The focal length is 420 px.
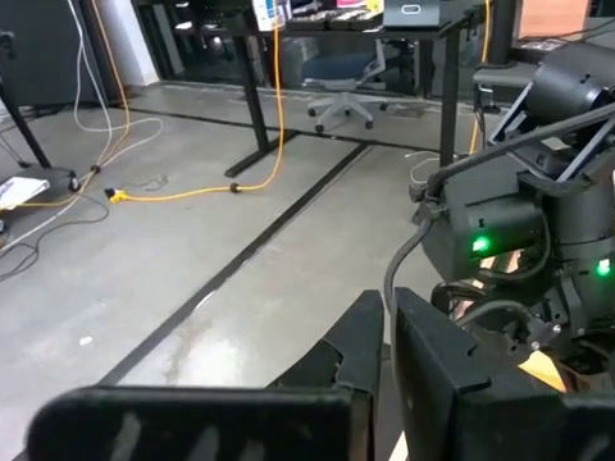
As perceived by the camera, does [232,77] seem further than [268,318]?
Yes

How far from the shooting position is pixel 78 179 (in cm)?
304.8

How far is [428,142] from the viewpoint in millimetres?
2752

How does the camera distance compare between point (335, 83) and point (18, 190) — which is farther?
point (335, 83)

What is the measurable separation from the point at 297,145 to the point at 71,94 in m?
2.421

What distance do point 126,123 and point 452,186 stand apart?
4157 mm

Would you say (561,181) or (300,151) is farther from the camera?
(300,151)

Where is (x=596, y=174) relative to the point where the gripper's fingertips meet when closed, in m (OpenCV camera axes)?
(0.145, -0.052, 0.114)

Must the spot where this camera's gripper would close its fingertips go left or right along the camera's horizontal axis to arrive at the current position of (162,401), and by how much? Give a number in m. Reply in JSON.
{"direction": "left", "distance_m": 0.033}

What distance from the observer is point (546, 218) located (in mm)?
263

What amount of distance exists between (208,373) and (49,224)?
1.677 meters

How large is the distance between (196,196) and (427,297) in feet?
5.217

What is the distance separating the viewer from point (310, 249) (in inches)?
80.33

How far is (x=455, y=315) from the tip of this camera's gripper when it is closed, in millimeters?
469

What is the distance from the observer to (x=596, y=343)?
0.254m

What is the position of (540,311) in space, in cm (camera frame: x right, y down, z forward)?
(15.7, 5.5, 26.4)

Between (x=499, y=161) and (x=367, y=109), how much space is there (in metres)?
3.160

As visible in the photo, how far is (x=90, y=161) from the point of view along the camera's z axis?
330.5cm

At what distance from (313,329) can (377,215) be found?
0.796m

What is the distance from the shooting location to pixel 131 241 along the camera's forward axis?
2.344 metres

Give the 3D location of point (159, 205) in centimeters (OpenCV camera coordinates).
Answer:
(-88.8, -15.1, 261.2)

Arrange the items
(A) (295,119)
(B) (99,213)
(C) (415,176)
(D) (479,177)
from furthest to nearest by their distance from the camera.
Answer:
(A) (295,119) → (B) (99,213) → (C) (415,176) → (D) (479,177)

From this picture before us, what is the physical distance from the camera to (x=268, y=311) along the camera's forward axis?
5.721 feet

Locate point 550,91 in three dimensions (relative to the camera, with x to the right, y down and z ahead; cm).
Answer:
(14.9, -8.5, 24.0)

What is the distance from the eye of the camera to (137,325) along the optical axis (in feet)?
5.957

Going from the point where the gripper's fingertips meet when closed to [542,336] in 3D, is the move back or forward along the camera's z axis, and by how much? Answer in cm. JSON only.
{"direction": "forward", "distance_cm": 15.2}

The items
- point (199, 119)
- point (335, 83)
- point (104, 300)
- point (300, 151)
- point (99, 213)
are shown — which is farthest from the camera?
point (199, 119)
